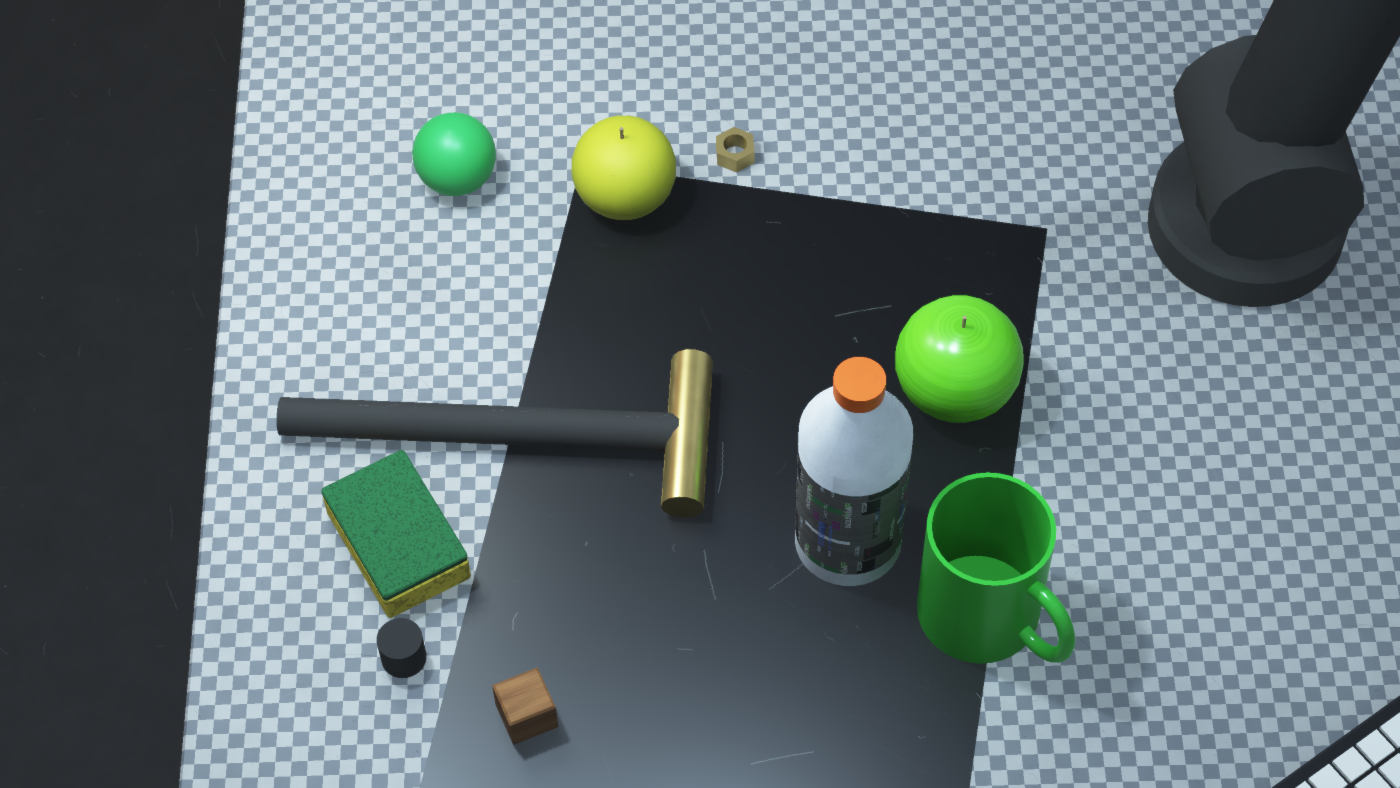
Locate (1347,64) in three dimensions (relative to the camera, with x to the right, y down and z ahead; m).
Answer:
(0.388, -0.198, 1.591)

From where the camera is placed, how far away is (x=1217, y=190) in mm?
1675

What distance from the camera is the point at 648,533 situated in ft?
5.494

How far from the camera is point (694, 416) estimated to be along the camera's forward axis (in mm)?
1690

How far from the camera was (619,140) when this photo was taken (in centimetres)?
175.9

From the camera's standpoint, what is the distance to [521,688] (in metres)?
1.585

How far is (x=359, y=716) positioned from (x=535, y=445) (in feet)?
0.695

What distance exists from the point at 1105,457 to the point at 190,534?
3.800ft

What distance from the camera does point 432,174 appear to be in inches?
70.11

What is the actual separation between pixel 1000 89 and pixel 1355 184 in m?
0.290

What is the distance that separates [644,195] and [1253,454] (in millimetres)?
432

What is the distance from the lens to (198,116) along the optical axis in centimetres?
284.9

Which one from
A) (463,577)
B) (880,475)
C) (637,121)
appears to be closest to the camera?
(880,475)

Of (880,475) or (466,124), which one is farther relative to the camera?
(466,124)

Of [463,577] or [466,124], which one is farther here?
[466,124]

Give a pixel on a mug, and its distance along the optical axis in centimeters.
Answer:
[990,548], 164.8 centimeters

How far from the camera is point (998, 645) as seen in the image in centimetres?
160.5

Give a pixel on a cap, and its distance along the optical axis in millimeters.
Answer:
[401,648], 1604 millimeters

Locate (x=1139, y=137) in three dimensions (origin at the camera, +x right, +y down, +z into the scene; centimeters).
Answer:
(30.4, -17.8, 183.8)
